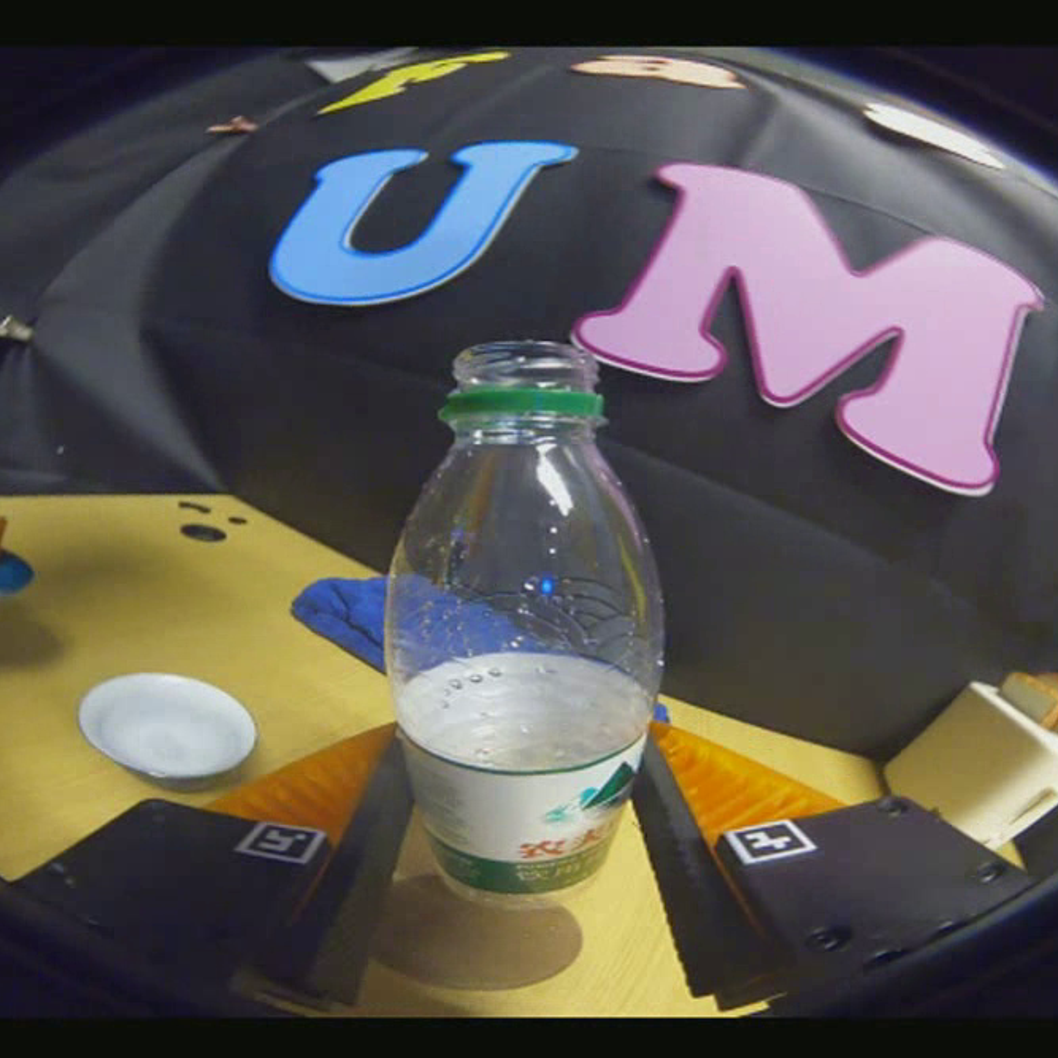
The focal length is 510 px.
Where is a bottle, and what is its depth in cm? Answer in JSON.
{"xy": [524, 586], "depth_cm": 9.7}
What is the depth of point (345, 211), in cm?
42.5
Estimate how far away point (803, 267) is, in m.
0.345
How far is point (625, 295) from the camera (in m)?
0.405
